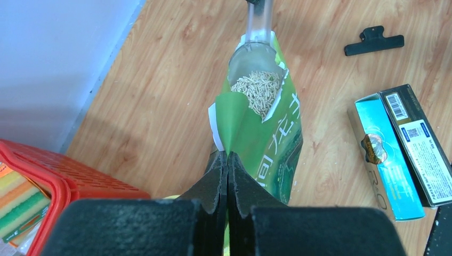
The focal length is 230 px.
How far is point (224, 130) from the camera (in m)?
0.143
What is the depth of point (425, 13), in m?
0.428
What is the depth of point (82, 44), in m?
0.510
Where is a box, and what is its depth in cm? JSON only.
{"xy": [388, 172], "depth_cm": 34.2}
